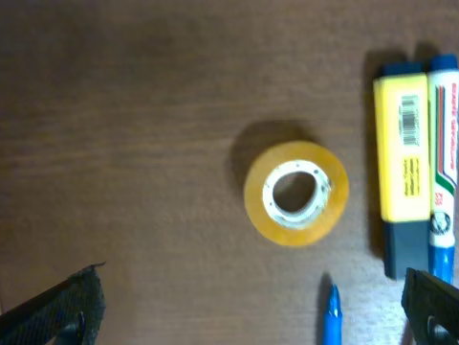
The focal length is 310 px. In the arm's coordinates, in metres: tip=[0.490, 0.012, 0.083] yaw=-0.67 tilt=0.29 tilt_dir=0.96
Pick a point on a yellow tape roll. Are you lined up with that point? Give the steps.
Yellow tape roll: at (295, 195)
Going straight down, the gripper lands at: (259, 217)
Error right in the image ≈ 0.020 m
Error up in the image ≈ 0.008 m
Image right, in the arm's axes = (cos(yaw), sin(yaw)) = (cos(-0.67), sin(-0.67)) = (0.784, -0.621)
Image up, in the arm's axes = (-sin(yaw), cos(yaw)) = (0.621, 0.784)
Move = error right × image right + error up × image up = 0.020 × (0.784, -0.621) + 0.008 × (0.621, 0.784) = (0.021, -0.006) m
Goal = tip + move = (0.490, 0.012) + (0.021, -0.006) = (0.511, 0.006) m
Length of the move = √(0.021² + (-0.006)²) = 0.022 m
Lined up (within 0.02 m)? 0.022 ≥ 0.02, so no
